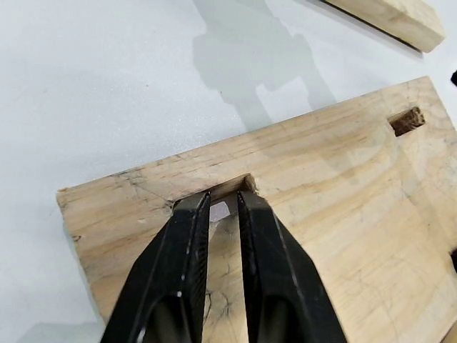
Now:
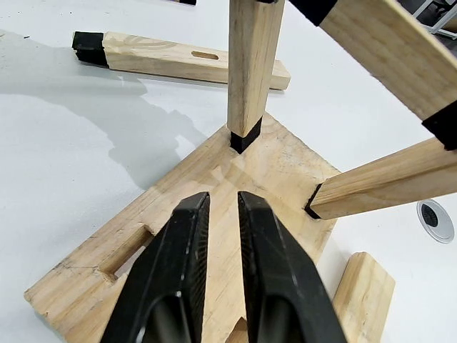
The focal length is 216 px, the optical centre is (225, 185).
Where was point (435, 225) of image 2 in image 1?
out of view
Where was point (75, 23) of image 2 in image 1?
out of view
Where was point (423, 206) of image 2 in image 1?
out of view
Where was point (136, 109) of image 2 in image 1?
[251, 15]
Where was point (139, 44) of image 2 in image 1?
out of view
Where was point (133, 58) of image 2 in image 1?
out of view
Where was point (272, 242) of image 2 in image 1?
on the gripper
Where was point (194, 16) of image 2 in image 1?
out of view
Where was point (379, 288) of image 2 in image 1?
out of view
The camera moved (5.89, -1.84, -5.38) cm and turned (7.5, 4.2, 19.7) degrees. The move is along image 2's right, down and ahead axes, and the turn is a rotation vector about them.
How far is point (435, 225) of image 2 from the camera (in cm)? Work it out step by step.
Match in image 1: out of view, so can't triangulate
Depth: about 26.0 cm
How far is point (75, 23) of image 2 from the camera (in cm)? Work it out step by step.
Match in image 1: out of view, so can't triangulate
Depth: about 24.5 cm
